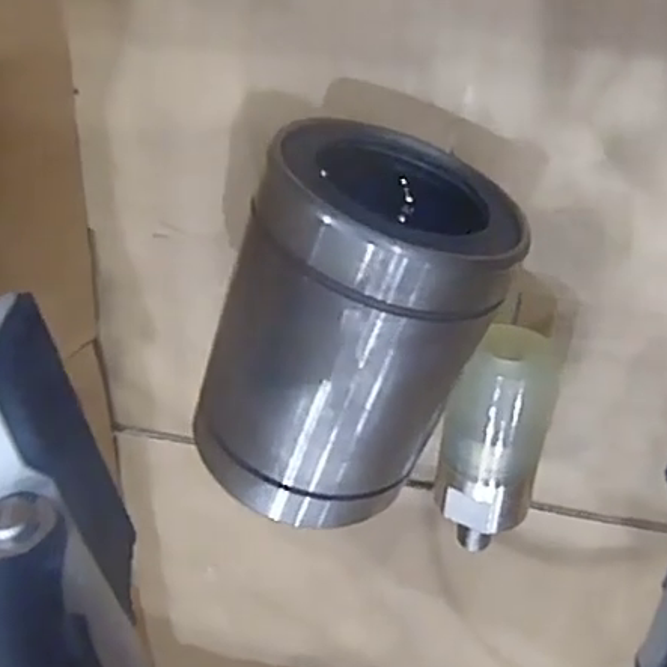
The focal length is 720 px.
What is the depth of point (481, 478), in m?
0.170
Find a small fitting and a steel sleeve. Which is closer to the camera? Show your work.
Small fitting: at (503, 431), depth ≈ 16.7 cm
Steel sleeve: at (357, 321), depth ≈ 12.2 cm
Depths: 12.2 < 16.7
Closer to the camera: steel sleeve
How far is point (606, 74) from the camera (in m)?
0.144
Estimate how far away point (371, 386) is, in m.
0.129
